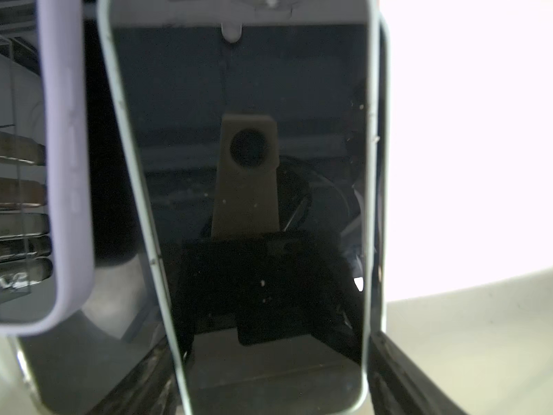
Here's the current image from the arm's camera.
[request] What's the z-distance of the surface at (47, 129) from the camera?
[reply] Around 2.4 inches
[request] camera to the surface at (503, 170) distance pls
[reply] Around 4.5 inches
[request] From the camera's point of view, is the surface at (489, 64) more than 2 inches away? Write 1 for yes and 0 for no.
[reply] 1
